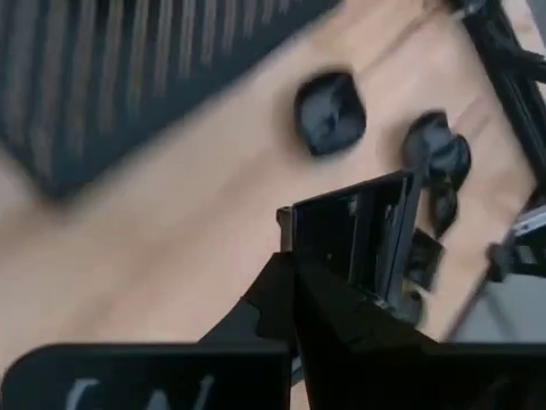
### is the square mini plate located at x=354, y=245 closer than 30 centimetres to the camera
yes

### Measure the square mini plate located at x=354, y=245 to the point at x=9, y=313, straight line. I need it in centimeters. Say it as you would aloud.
twenty-five centimetres

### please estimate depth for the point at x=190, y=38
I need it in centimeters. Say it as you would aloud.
eighteen centimetres

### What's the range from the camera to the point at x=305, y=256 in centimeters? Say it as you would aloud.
ten centimetres

